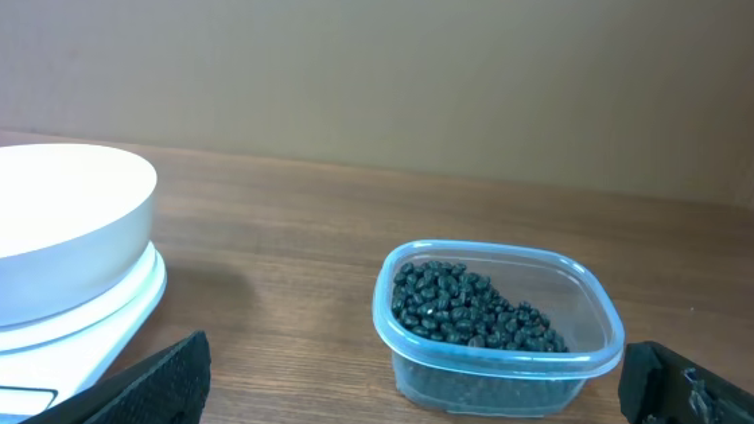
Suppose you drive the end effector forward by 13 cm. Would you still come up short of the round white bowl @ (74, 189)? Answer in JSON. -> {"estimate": true}
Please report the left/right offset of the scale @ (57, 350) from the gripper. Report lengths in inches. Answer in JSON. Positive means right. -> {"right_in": -9.0}
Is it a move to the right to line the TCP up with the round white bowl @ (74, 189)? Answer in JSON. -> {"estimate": false}
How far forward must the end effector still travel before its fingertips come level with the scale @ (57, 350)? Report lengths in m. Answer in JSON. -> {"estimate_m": 0.133}
